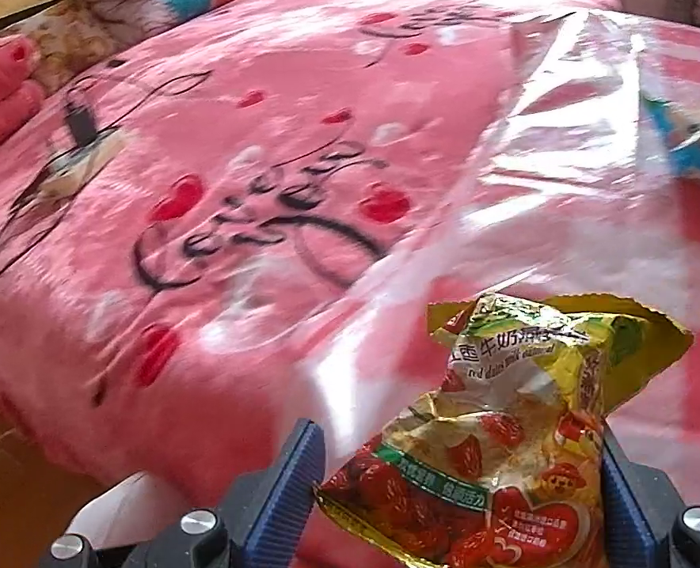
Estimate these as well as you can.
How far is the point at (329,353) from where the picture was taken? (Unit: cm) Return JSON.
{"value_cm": 21.7}
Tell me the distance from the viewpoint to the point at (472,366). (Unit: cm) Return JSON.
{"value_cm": 11.2}
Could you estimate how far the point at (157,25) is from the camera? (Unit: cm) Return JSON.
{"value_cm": 150.3}
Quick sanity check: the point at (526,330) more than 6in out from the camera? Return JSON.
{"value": false}
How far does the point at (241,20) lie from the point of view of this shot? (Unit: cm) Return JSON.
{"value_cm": 125.5}
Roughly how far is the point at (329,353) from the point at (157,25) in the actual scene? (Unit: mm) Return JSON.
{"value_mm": 1767}
